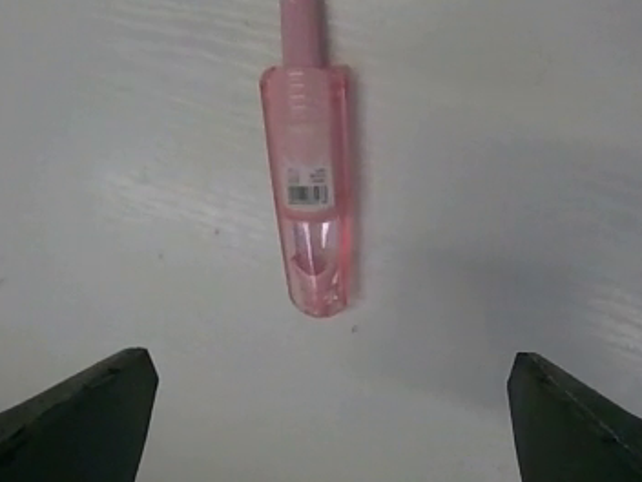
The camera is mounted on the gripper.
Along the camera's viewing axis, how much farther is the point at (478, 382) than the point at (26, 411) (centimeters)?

14 centimeters

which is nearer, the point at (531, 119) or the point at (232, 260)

the point at (531, 119)

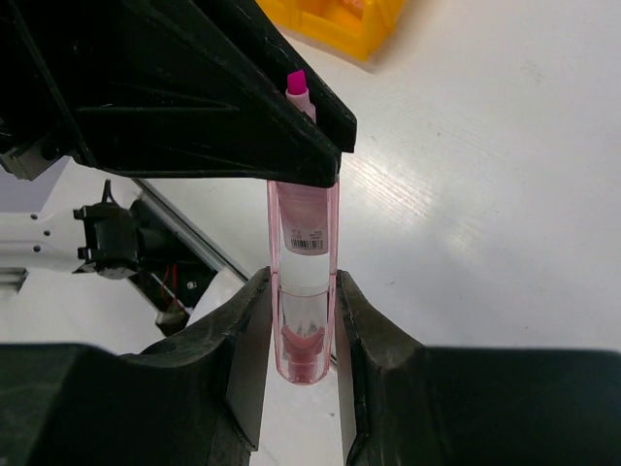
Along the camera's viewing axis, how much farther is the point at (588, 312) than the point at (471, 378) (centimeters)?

33 centimeters

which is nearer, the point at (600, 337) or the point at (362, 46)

the point at (600, 337)

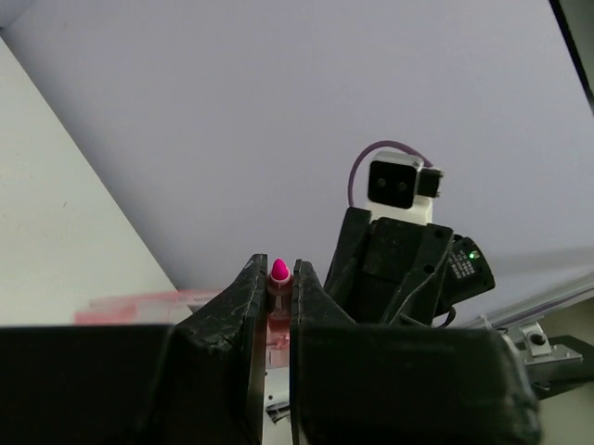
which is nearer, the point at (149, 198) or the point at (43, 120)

the point at (43, 120)

